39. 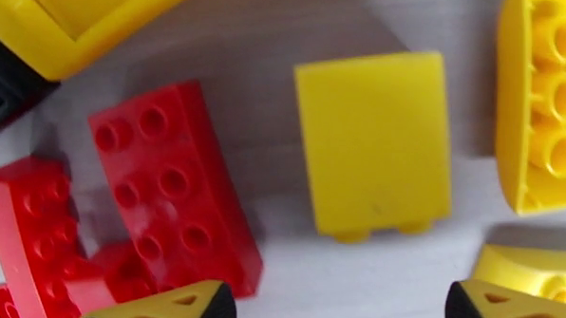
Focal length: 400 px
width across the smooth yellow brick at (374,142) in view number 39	3.1cm
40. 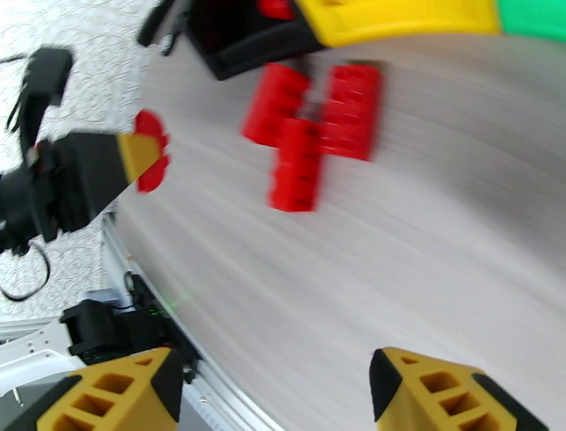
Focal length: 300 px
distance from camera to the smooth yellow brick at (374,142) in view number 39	8.4cm
